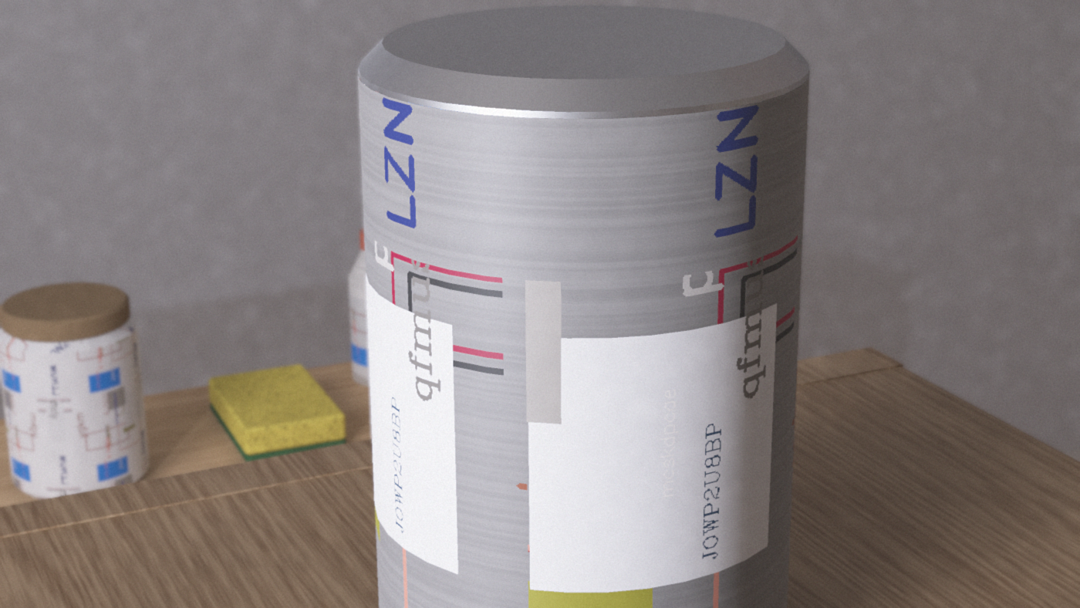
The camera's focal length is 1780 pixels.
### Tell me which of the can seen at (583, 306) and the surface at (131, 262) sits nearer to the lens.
The can seen at (583, 306).

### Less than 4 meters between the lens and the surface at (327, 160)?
Yes.

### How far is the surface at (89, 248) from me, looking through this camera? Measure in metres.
2.48 meters.

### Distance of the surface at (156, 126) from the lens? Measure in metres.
2.47 meters.

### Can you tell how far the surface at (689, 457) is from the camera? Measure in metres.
0.28 meters.

